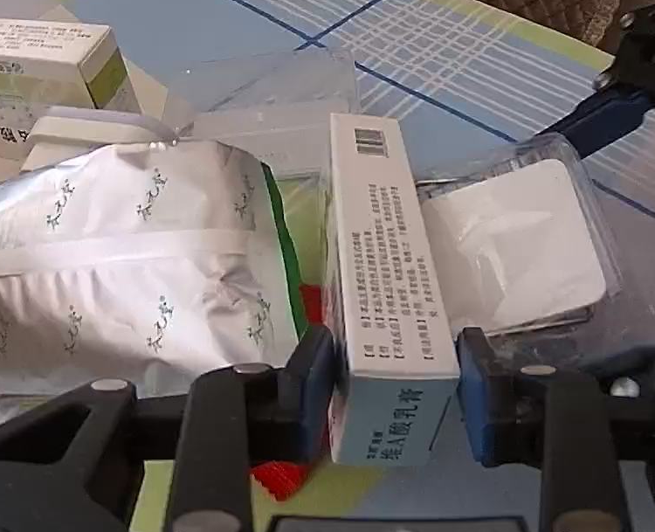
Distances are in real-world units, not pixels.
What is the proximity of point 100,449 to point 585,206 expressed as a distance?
0.166 meters

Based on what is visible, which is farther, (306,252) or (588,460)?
(306,252)

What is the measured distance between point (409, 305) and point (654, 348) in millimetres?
71

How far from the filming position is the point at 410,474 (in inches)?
7.76

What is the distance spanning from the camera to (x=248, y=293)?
195 mm

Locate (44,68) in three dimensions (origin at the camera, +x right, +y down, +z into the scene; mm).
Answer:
(-114, -74, 233)

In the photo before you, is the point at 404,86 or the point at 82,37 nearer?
the point at 82,37

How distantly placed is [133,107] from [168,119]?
0.039 meters

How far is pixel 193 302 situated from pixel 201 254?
0.048ft

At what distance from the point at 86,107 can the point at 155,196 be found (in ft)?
0.194

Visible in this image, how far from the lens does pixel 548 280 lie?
0.190m

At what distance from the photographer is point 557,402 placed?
90mm

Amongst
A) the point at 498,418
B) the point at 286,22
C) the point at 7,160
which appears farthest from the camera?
the point at 286,22

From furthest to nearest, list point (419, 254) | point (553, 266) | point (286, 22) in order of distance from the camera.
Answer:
point (286, 22) → point (553, 266) → point (419, 254)

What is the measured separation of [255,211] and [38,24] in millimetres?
135

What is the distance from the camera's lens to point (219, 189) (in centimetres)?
20.1

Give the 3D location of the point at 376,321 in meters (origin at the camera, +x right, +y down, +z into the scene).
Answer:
(0.011, 0.012, 0.141)

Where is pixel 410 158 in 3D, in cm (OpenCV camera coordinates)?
(3.6, -4.7, 27.9)

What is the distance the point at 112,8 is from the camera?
0.374m

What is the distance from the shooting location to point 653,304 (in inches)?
8.70

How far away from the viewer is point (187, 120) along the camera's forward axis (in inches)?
12.01

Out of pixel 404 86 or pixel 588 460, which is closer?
pixel 588 460

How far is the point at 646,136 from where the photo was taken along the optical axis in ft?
0.889
